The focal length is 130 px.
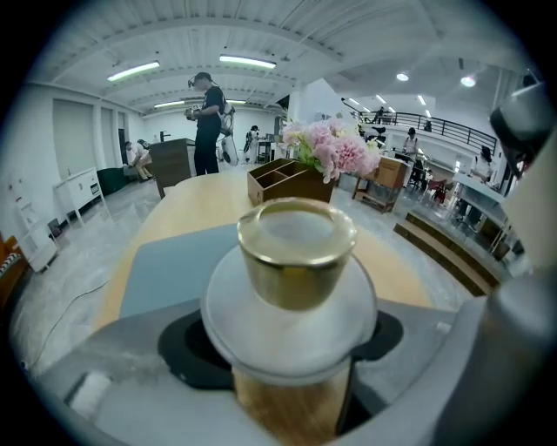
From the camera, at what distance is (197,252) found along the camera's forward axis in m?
0.165

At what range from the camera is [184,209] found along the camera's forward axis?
0.298 metres

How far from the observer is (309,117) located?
3272 millimetres

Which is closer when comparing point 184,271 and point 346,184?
point 184,271

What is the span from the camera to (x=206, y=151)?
135.6cm

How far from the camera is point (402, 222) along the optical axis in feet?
3.929

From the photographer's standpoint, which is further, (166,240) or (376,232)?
(376,232)

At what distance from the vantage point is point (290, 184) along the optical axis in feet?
0.759

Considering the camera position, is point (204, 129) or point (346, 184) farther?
point (346, 184)

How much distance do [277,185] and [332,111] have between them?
546.6 centimetres

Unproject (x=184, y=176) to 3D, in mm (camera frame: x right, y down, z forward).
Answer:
(-1181, -609, 1341)

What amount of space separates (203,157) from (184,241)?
1700 millimetres

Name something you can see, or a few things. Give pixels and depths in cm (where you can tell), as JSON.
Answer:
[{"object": "small container", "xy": [292, 261]}, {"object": "brown wooden box", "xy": [284, 181], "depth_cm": 22.5}]

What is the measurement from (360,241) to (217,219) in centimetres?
29.8

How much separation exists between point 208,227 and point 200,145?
1659 mm

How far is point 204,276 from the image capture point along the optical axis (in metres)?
0.134

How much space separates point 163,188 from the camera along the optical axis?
1295mm

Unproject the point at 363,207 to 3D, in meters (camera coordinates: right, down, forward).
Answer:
(1.163, -0.261, 1.687)
